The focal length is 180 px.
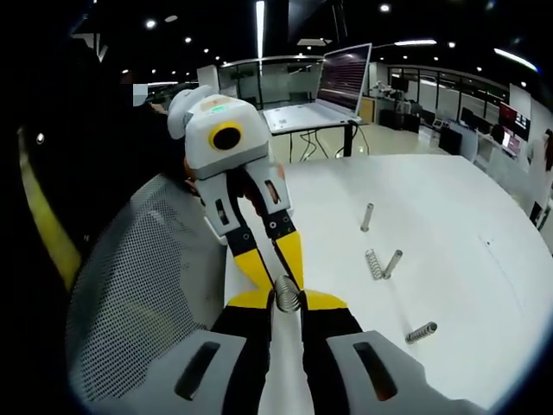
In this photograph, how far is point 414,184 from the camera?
0.43 metres

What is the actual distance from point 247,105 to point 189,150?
0.195 feet

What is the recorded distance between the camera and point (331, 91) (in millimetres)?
546

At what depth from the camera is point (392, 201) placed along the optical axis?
38.0 centimetres

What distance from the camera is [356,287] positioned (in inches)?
9.33

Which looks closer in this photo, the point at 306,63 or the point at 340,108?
the point at 340,108

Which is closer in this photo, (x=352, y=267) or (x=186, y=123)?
(x=186, y=123)

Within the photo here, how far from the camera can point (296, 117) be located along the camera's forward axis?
20.55 inches

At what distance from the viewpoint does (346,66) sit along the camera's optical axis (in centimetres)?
42.2

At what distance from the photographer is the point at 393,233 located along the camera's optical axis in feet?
1.00

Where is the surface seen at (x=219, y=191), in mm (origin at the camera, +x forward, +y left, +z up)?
(162, 60, 19)

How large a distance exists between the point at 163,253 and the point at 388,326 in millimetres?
317

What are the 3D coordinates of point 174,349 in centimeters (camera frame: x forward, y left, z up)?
(4.4, 4.0, -5.0)

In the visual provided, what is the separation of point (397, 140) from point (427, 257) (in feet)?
12.61

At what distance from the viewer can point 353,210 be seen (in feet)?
1.21

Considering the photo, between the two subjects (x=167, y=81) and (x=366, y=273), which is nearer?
(x=366, y=273)

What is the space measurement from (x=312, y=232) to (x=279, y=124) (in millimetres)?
327

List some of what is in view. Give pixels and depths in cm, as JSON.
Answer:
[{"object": "laptop", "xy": [341, 78], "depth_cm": 46.4}]
